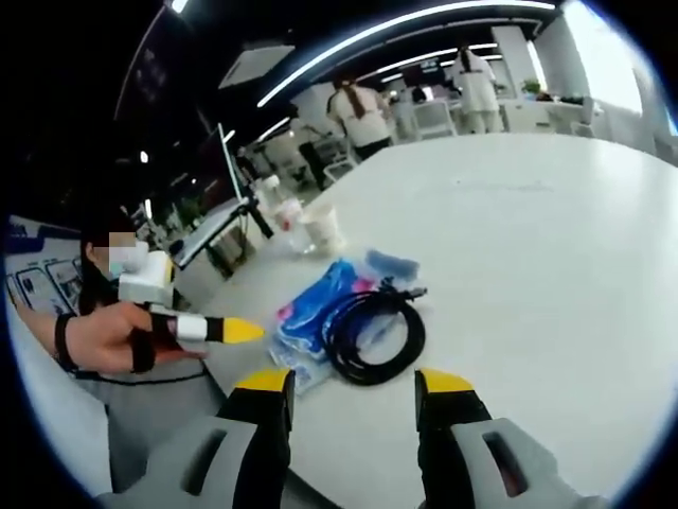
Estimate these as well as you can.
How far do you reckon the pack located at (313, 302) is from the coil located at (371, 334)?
89 mm

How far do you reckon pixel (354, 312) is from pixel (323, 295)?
50 mm

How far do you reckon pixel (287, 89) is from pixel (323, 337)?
5088 mm

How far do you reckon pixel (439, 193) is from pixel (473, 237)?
185 mm

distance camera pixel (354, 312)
257 mm

